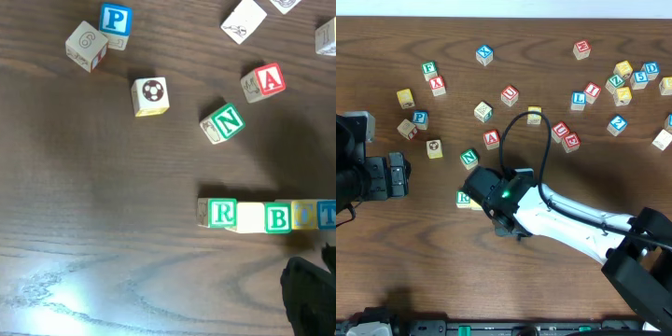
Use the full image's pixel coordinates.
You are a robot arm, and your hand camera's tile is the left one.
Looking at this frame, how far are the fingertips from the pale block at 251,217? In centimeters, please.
23.7 cm

